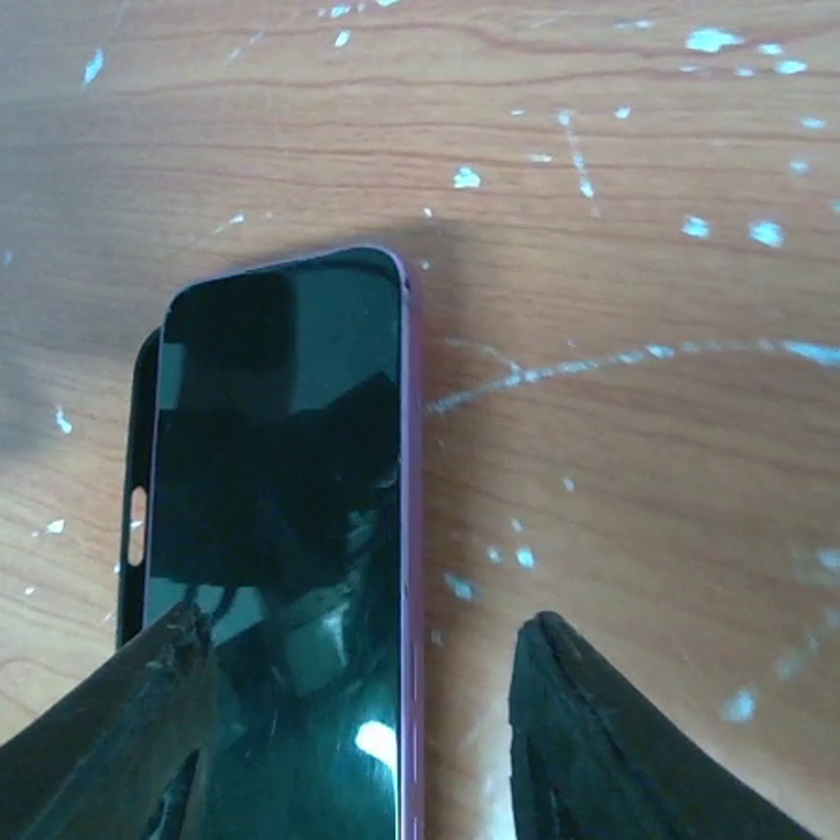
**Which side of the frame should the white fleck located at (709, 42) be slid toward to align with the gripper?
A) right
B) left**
B) left

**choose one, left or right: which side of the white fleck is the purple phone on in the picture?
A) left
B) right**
A) left

